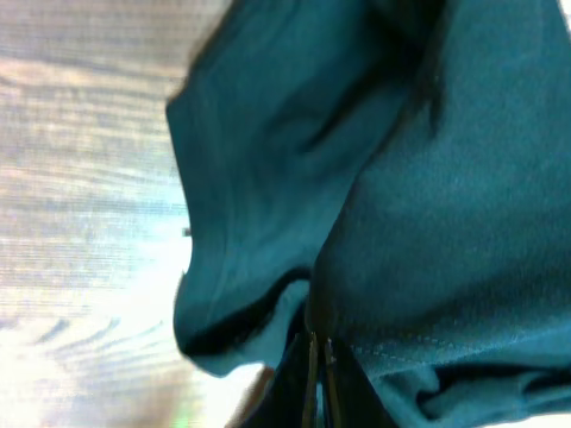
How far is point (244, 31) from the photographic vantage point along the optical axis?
0.174 m

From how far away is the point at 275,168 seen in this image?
0.211 m

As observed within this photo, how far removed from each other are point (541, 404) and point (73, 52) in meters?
0.412

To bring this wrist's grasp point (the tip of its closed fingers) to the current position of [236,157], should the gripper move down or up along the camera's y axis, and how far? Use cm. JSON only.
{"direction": "up", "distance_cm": 6.4}

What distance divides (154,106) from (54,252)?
0.359ft

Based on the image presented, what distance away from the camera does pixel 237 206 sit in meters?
0.220

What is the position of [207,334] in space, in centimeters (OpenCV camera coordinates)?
(-5.1, 8.0, 26.1)

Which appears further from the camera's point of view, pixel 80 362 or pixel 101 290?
pixel 80 362

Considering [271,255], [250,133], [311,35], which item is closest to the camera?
[311,35]

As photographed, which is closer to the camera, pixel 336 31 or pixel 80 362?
pixel 336 31

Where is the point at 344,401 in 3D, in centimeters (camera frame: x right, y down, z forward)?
(0.9, 3.0, 6.0)

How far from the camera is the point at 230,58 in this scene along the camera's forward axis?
0.180 m

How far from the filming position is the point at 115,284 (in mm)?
248

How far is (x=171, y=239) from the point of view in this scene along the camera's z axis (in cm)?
23.2

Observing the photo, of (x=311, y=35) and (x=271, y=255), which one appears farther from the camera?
(x=271, y=255)

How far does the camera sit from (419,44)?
0.175 meters

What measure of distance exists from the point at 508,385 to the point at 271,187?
0.251 metres

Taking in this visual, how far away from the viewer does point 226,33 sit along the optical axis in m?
0.176

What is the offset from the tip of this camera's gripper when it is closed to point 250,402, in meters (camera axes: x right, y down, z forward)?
(-0.037, 0.121, 0.226)

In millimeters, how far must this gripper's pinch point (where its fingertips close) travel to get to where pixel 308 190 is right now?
131

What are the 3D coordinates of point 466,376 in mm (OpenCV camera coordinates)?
(142, 127, 288)

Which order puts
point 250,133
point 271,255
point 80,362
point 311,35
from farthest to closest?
1. point 80,362
2. point 271,255
3. point 250,133
4. point 311,35

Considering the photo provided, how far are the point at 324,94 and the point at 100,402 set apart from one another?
0.284 m

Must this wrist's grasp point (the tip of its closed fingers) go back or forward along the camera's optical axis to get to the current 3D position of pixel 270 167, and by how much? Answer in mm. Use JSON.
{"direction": "forward", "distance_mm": 116}

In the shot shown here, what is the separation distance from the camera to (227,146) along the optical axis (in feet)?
0.664

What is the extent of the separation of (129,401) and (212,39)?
274mm

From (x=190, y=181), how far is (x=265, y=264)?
67 millimetres
